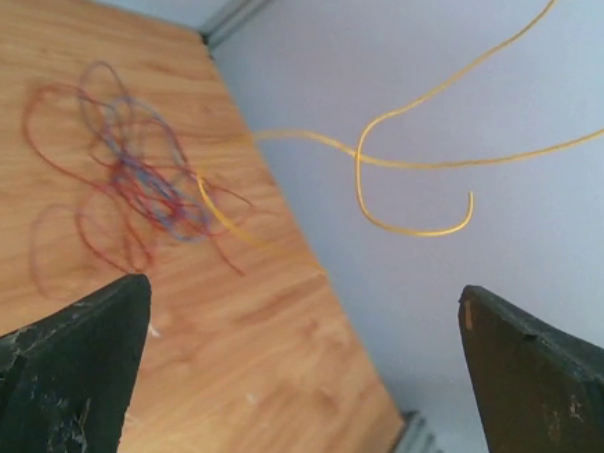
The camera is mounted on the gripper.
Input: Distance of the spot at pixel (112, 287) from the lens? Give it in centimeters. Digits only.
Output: 13.2
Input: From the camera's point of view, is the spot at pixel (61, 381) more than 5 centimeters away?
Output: Yes
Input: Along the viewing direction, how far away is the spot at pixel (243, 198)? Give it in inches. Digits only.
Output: 30.0
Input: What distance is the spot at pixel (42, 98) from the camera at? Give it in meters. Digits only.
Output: 0.538
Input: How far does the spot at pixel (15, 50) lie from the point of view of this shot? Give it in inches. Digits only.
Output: 21.3
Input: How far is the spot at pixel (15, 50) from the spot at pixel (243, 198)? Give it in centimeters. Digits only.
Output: 33.3
